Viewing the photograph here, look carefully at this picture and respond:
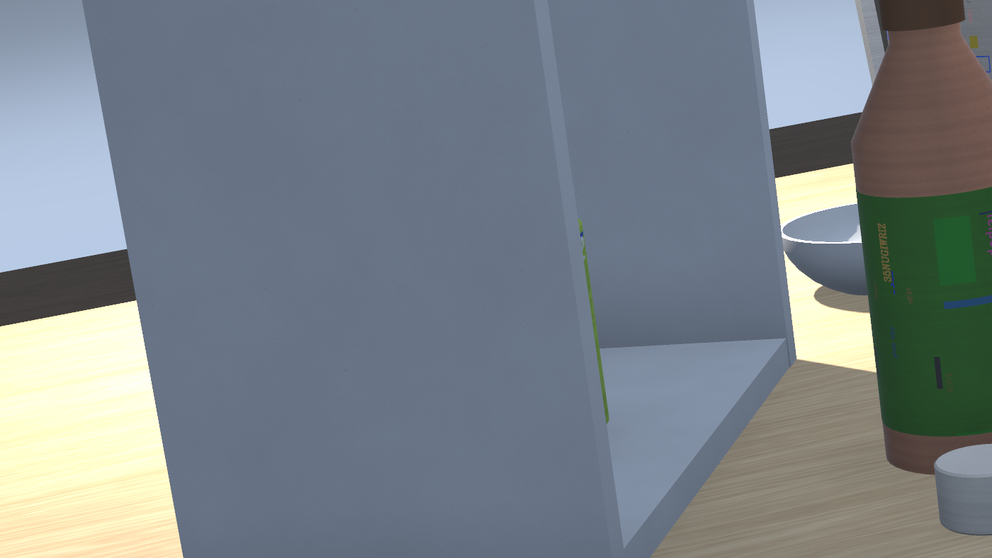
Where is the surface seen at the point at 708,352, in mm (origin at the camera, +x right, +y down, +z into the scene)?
(94, 32, 1006)

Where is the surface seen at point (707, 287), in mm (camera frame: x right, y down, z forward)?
(94, 4, 1016)

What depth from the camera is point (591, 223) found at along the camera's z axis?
102.7cm

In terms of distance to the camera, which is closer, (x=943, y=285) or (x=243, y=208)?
(x=243, y=208)

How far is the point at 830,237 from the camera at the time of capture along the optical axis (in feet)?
3.839

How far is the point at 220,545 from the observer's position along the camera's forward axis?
80.1cm

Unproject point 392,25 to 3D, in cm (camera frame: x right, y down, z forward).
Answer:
(-3.3, -8.2, 73.2)

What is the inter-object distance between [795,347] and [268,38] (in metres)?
0.382

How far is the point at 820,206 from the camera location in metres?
1.355

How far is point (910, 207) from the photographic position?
0.816m

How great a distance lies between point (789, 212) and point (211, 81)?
65.0 centimetres

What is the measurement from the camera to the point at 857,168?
83.5 centimetres

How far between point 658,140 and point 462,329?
0.921ft

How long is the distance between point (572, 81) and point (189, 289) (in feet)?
0.940

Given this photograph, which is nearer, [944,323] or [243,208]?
[243,208]

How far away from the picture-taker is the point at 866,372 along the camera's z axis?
38.86 inches

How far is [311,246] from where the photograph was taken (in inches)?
29.95

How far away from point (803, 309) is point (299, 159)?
0.423 metres

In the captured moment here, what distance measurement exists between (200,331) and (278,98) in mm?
89

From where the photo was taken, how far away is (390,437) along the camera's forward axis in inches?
30.27
